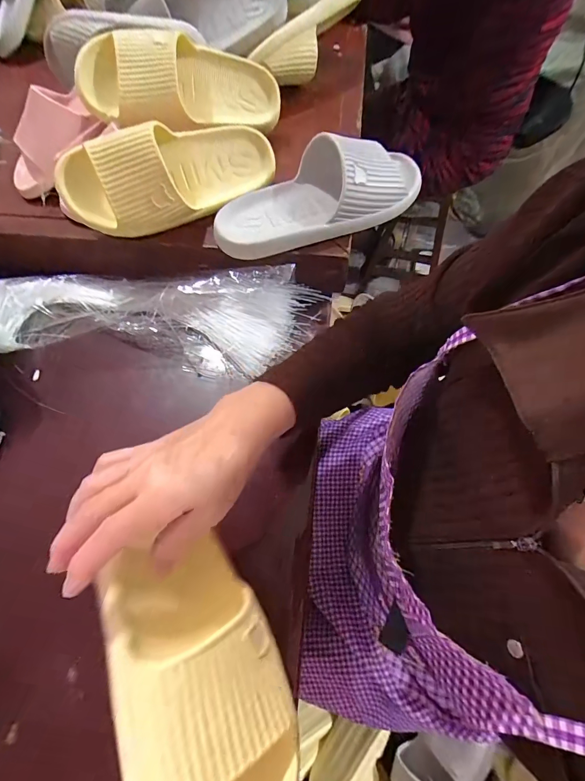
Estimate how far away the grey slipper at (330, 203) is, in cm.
44.1
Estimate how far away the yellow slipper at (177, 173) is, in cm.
43.1
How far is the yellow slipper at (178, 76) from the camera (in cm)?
46.5
